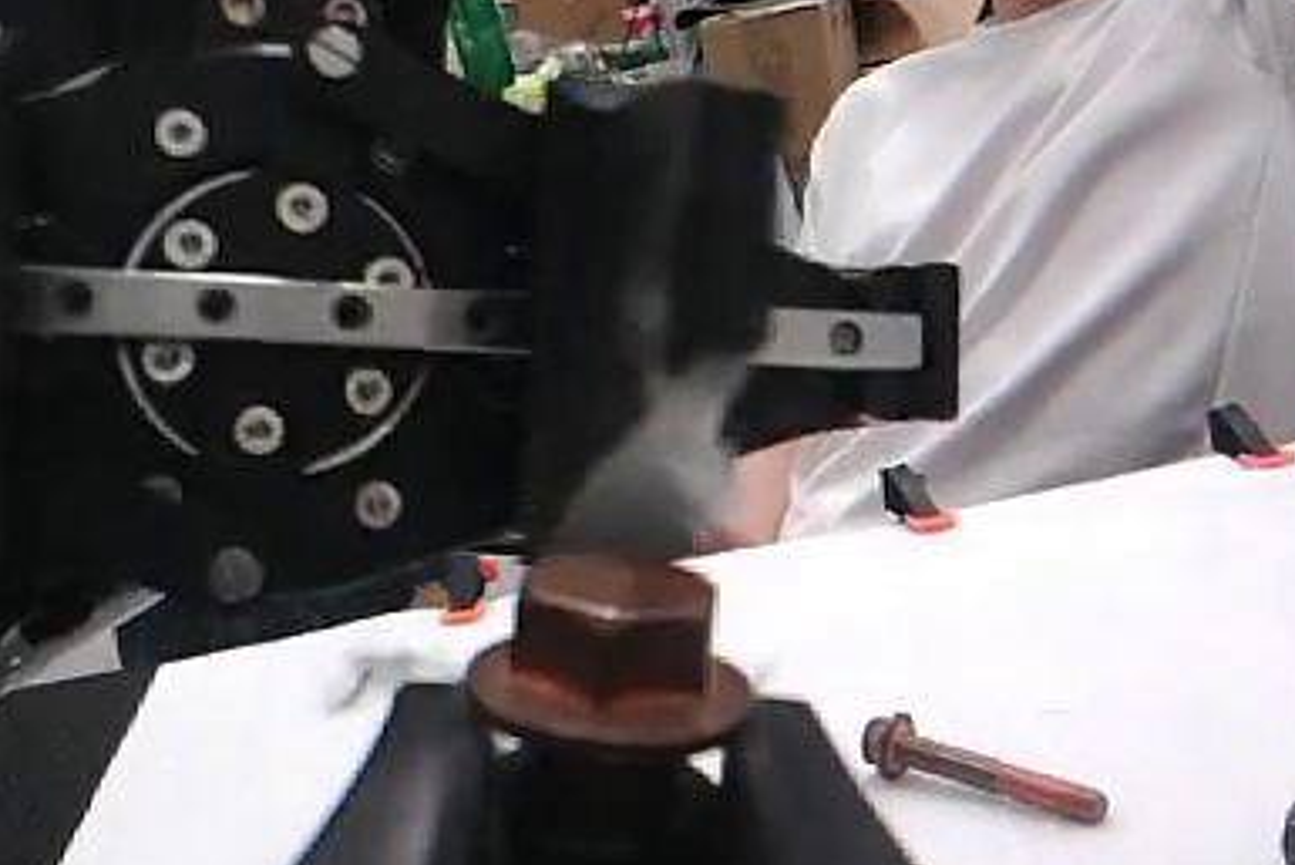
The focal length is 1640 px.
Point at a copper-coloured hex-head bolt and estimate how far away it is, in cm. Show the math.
Pixel: (603, 661)
Edges: (606, 741), (620, 560)
Span in pixels = √((620 − 606)² + (741 − 560)²) = 182 px
Actual span ≈ 1.3 cm
Distance = focal length × actual span ÷ span in pixels = 1640 × 1.3 ÷ 182 = 11.7 cm
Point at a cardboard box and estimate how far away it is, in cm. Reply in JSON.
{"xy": [792, 48], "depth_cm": 205.5}
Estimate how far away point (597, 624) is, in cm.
10.8
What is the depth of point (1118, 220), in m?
0.897
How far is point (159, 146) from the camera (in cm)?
18.1
